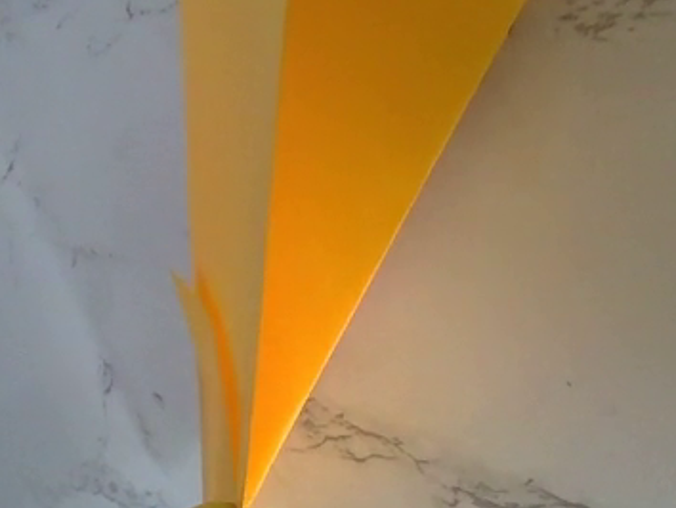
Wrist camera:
The point at (422, 457) lies at roughly 142 millimetres from the camera.
The estimated depth of the point at (337, 375) from the camera is 151 millimetres.
Looking through the camera, the point at (621, 207) is about 105 millimetres away.
The range from the camera to the point at (14, 31) is 196 millimetres.
The segment joining the point at (411, 155) and the point at (621, 207) has a length of 30 millimetres.
The direct distance between the point at (422, 457) and the point at (14, 31) works out to 153 millimetres.
